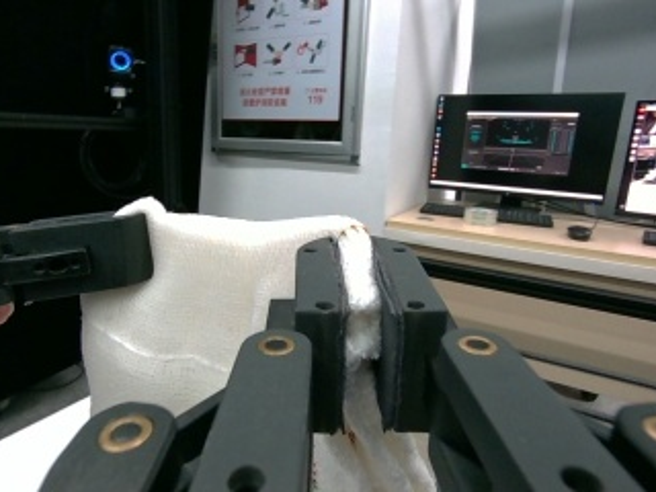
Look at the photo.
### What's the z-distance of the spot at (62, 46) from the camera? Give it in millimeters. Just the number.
1303

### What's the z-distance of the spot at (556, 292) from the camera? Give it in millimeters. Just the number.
965

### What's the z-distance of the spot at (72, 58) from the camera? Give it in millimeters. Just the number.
1332

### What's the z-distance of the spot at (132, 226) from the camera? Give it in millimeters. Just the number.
145

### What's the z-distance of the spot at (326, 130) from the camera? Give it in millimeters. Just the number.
1501

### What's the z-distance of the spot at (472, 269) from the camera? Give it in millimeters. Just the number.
1064

